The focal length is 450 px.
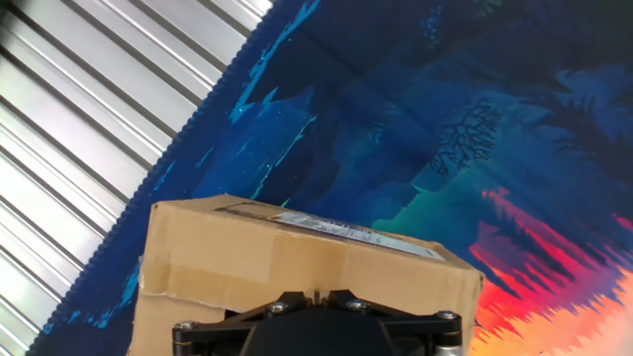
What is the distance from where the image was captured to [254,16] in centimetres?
42.6

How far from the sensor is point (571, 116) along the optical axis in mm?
399

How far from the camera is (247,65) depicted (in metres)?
0.427

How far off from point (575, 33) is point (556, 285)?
0.225 metres

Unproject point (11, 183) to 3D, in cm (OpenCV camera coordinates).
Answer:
(-31.2, -0.1, 45.1)

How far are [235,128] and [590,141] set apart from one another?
0.323 m

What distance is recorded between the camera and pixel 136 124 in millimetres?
437

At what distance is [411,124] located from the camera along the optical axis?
16.21 inches

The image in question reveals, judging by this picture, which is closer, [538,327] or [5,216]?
[538,327]

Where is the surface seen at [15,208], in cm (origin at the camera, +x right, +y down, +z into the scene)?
(-30.7, 2.4, 45.0)

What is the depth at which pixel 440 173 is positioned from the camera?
0.409 m

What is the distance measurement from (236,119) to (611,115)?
0.339 meters

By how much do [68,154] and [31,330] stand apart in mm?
181

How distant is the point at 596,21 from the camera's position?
0.397 meters

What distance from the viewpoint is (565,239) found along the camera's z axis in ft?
1.310

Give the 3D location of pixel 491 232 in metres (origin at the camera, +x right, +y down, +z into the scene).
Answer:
(0.154, 0.044, 0.405)

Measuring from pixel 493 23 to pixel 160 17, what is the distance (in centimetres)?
31.2

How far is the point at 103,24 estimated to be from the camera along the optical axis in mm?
440

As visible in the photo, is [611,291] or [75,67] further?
[75,67]
